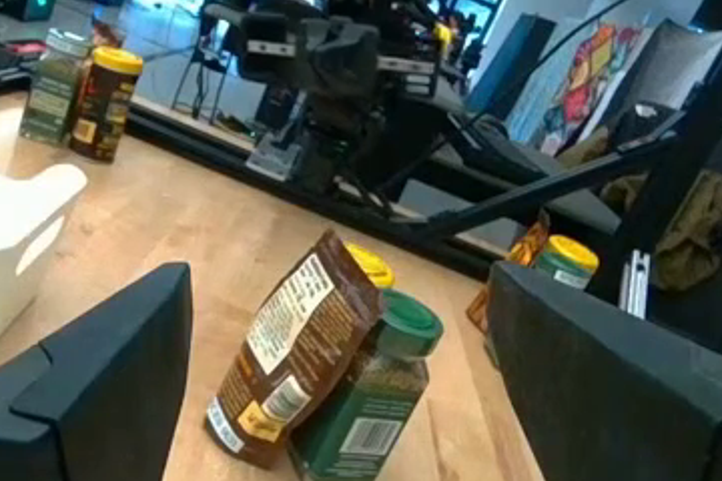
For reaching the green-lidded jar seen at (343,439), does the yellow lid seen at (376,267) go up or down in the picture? down
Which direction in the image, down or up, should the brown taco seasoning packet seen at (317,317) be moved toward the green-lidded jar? down
